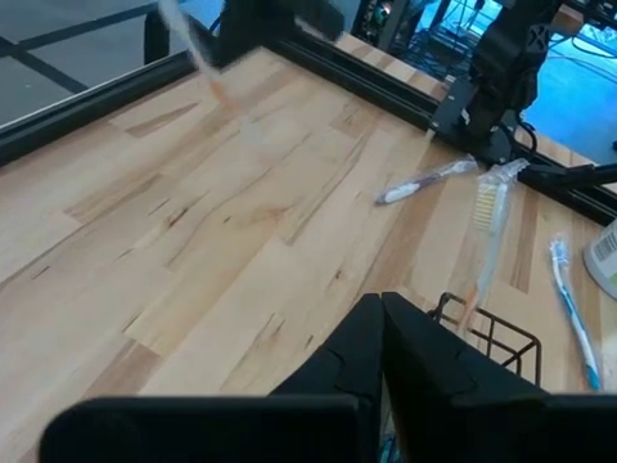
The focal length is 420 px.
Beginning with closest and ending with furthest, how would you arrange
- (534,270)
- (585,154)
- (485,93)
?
1. (534,270)
2. (485,93)
3. (585,154)

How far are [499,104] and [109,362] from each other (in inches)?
20.91

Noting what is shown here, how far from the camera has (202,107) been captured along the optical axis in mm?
515

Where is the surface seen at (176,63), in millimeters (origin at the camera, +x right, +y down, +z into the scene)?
(-165, -212, 541)

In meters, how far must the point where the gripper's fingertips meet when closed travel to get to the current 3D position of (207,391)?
0.230

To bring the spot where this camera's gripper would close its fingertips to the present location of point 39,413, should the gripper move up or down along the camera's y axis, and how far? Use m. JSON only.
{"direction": "down", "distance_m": 0.092}

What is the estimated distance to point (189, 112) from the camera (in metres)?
0.501

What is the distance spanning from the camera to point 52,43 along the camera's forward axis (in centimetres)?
200.2

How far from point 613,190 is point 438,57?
86.24 inches

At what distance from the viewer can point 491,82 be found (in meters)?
0.523

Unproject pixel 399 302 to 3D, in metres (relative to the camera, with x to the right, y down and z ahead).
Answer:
(0.022, 0.017, 0.097)

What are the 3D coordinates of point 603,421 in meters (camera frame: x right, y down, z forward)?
(0.025, 0.016, 0.033)

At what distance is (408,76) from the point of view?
2.351 feet

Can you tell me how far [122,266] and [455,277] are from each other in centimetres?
31.6

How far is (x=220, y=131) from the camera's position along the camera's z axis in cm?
49.1

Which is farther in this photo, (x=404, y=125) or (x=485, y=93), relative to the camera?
(x=404, y=125)

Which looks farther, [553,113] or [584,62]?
[584,62]

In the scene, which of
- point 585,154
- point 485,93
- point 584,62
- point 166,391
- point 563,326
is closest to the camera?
point 166,391

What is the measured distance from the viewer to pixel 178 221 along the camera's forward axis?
392mm

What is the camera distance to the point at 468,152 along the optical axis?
586 millimetres

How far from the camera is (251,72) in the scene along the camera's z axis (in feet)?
1.958

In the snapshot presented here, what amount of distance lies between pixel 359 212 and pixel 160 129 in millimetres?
236

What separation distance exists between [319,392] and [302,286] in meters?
0.319

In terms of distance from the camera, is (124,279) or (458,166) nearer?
(124,279)

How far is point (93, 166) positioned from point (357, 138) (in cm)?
31.1

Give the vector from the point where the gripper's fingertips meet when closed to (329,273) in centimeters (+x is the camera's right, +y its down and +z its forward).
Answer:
(0.1, 1.9, 28.4)

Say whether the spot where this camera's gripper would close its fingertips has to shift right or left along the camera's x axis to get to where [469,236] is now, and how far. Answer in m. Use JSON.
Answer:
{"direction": "right", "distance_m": 0.171}
